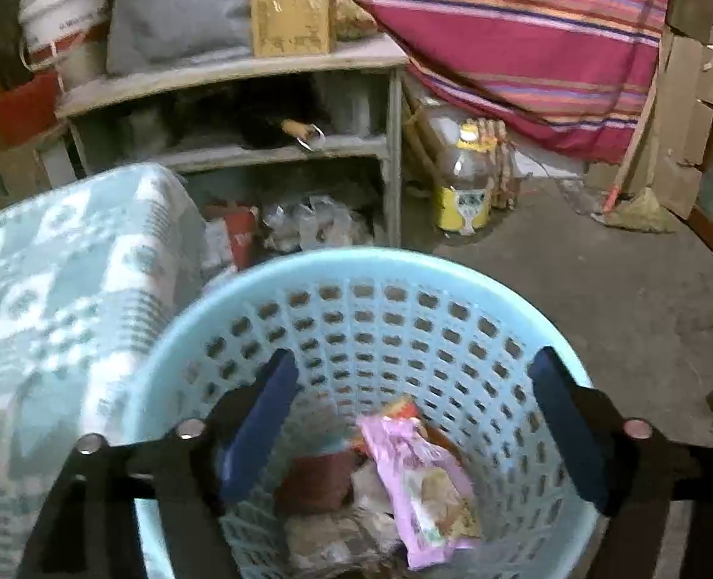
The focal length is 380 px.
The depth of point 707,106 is 80 centimeters.
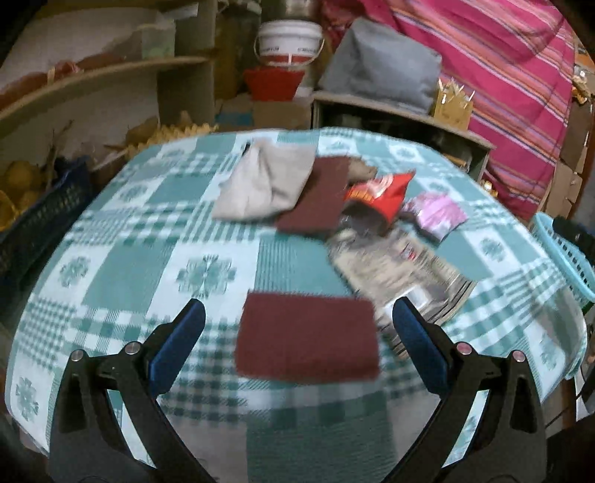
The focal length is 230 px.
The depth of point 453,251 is 21 centimeters.
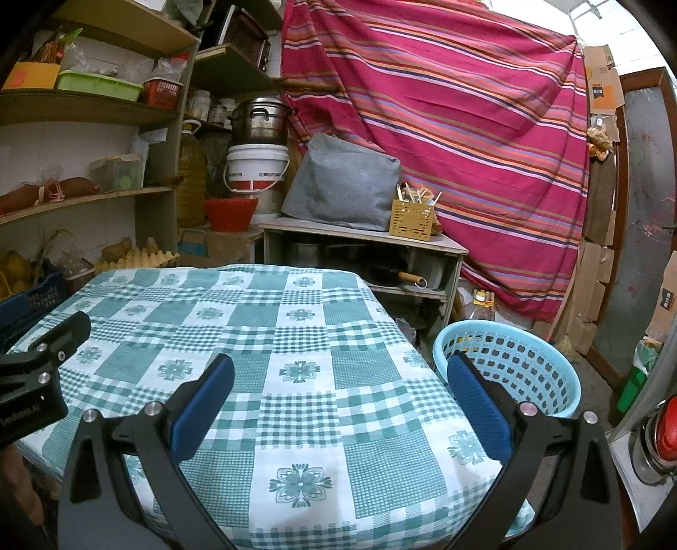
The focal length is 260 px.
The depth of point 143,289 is 46 centimeters.
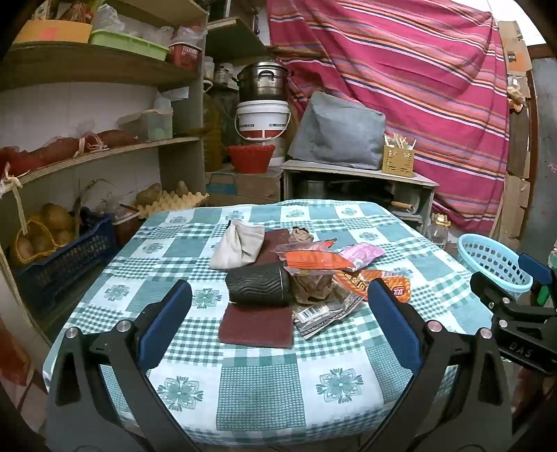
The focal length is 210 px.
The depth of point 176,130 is 84 centimeters.
